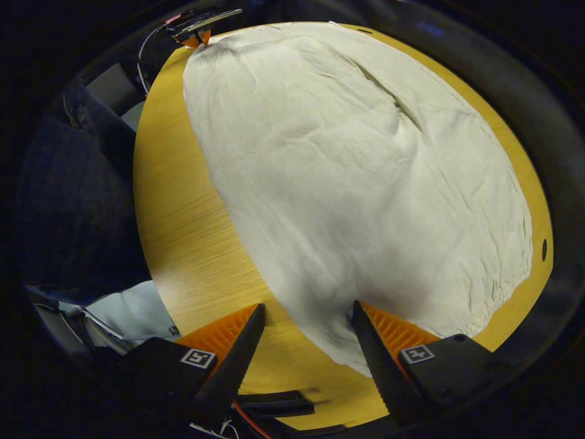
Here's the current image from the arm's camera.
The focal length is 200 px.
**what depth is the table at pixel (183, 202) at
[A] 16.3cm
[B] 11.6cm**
[A] 16.3cm

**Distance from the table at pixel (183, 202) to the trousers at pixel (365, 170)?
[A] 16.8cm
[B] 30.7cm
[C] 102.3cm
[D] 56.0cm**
[A] 16.8cm

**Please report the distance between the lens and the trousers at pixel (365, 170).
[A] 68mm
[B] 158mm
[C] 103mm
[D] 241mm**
[B] 158mm

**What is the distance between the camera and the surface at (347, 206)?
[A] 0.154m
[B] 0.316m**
[A] 0.154m

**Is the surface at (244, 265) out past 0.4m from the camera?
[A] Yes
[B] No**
[B] No

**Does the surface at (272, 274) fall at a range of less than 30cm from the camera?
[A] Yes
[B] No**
[A] Yes

